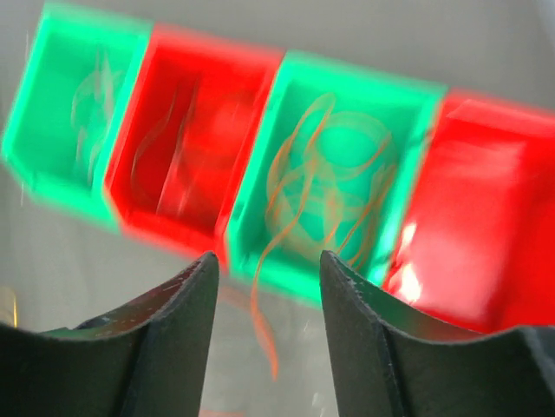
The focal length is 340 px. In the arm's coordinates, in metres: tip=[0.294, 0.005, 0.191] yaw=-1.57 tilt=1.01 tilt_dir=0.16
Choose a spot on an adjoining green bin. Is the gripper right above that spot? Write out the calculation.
Adjoining green bin: pixel (88, 52)
Going straight down, the gripper lands at: (315, 254)
Error right in the image ≈ -0.228 m
Error up in the image ≈ 0.204 m
Image right, in the arm's axes = (cos(yaw), sin(yaw)) = (cos(-1.57), sin(-1.57)) = (0.001, -1.000)
Image up, in the arm's axes = (-sin(yaw), cos(yaw)) = (1.000, 0.001)
Move = error right * image right + error up * image up = -0.228 * (0.001, -1.000) + 0.204 * (1.000, 0.001) = (0.204, 0.228) m
Target = tip + move = (0.294, 0.005) + (0.204, 0.228) = (0.498, 0.233) m
Length of the move = sqrt(0.204^2 + 0.228^2) = 0.306 m
Lined up (within 0.02 m)? 0.306 >= 0.02, so no
